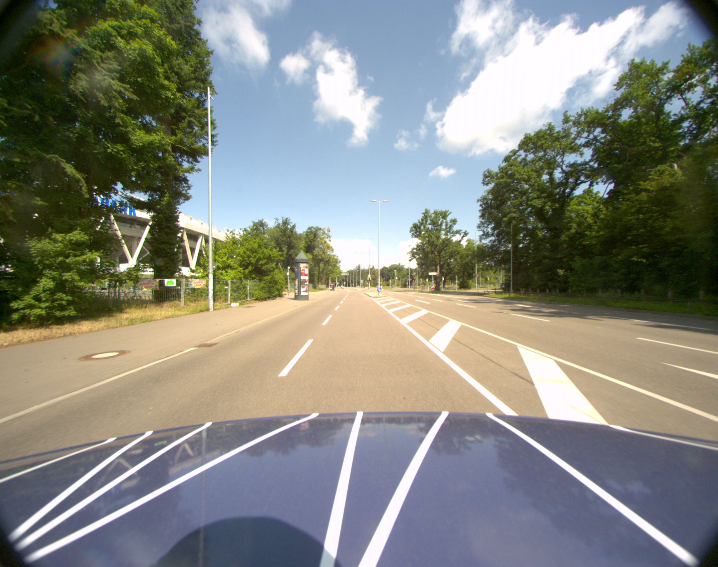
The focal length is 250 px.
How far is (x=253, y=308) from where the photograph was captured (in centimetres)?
1923

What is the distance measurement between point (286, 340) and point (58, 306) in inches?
318

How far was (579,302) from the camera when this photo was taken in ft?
57.5

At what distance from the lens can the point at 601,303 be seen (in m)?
15.7

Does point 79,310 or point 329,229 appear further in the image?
point 329,229

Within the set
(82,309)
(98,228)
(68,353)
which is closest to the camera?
(68,353)

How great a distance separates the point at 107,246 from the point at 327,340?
12525mm

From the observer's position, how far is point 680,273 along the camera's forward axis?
17.5 meters

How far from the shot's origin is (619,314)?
43.6 ft

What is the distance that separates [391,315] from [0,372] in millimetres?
12636

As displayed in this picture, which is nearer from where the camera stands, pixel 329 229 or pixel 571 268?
pixel 571 268

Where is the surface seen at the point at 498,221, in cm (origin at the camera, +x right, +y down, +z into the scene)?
(1958, -924, 3585)

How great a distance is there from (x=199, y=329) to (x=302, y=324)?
160 inches

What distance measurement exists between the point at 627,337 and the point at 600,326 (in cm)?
208

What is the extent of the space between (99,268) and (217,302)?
26.2 feet

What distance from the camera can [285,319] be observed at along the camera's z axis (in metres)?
12.9

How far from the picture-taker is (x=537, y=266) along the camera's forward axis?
32126 millimetres

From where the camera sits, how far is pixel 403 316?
1310 cm

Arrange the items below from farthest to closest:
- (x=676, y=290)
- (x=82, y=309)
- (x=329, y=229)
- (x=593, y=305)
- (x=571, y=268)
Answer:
1. (x=329, y=229)
2. (x=571, y=268)
3. (x=676, y=290)
4. (x=593, y=305)
5. (x=82, y=309)

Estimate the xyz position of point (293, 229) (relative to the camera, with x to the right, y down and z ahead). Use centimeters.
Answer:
(-1686, -1426, 6360)

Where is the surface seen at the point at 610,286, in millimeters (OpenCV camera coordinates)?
(20510, -13, 20638)

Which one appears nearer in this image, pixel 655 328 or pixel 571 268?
pixel 655 328

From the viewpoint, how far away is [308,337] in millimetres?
8396
